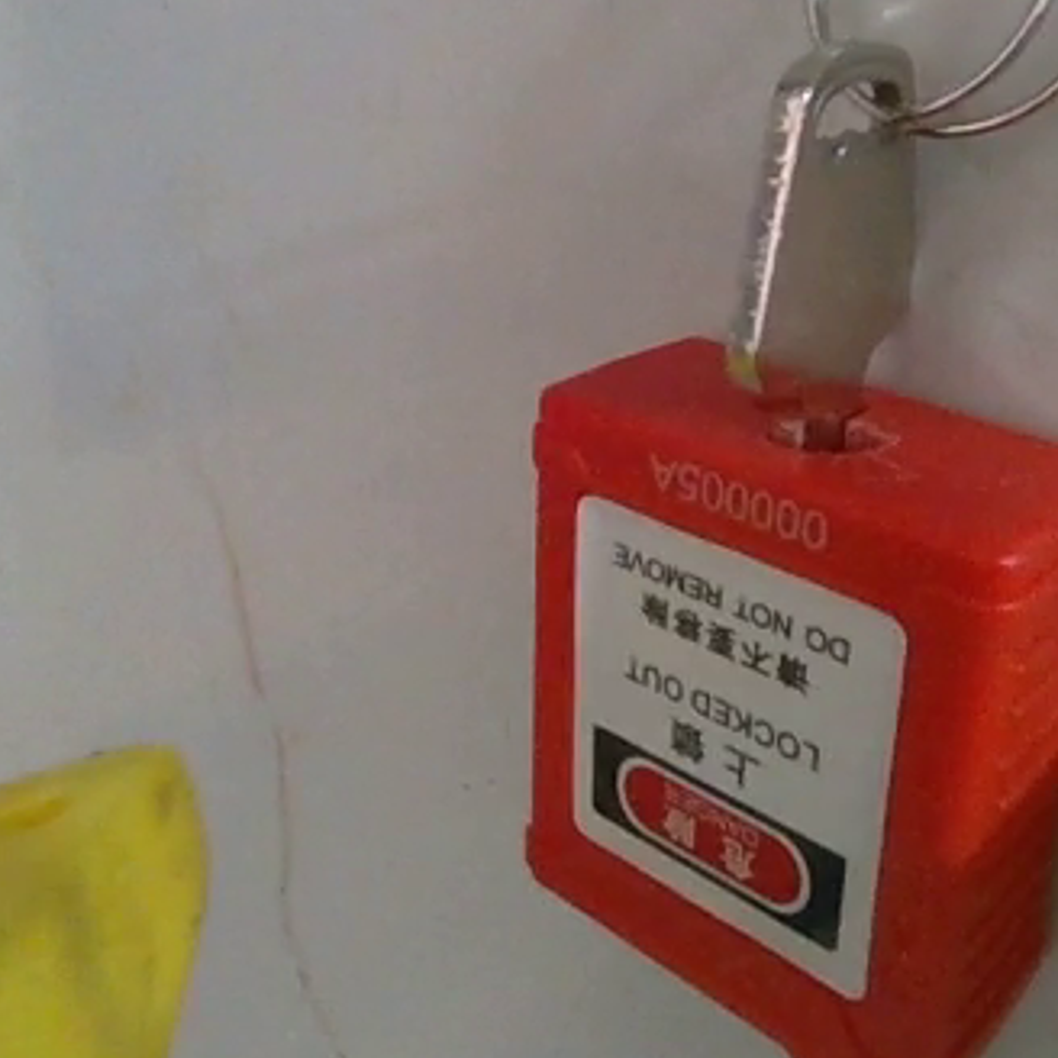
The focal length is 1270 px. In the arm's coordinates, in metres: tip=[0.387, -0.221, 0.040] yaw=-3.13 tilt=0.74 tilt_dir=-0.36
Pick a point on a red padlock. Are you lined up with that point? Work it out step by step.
Red padlock: pixel (817, 714)
Spot straight below the gripper: (666, 812)
Error right in the image: about 0.013 m
Error up in the image: about 0.013 m
Image right, in the arm's axes = (cos(yaw), sin(yaw)) = (cos(-3.13), sin(-3.13)) = (-1.000, -0.012)
Image up, in the arm's axes = (-sin(yaw), cos(yaw)) = (0.012, -1.000)
Move = error right * image right + error up * image up = 0.013 * (-1.000, -0.012) + 0.013 * (0.012, -1.000) = (-0.013, -0.013) m
New position = tip + move = (0.387, -0.221) + (-0.013, -0.013) = (0.374, -0.234) m
Length of the move = sqrt((-0.013)^2 + (-0.013)^2) = 0.018 m
Lined up (within 0.02 m)? 0.018 < 0.02, so yes
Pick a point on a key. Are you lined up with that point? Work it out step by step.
Key: pixel (830, 233)
Spot straight below the gripper: (666, 812)
Error right in the image: about 0.008 m
Error up in the image: about 0.043 m
Image right, in the arm's axes = (cos(yaw), sin(yaw)) = (cos(-3.13), sin(-3.13)) = (-1.000, -0.012)
Image up, in the arm's axes = (-sin(yaw), cos(yaw)) = (0.012, -1.000)
Move = error right * image right + error up * image up = 0.008 * (-1.000, -0.012) + 0.043 * (0.012, -1.000) = (-0.007, -0.043) m
New position = tip + move = (0.387, -0.221) + (-0.007, -0.043) = (0.380, -0.264) m
Length of the move = sqrt((-0.007)^2 + (-0.043)^2) = 0.044 m
Lined up (within 0.02 m)? 0.044 >= 0.02, so no
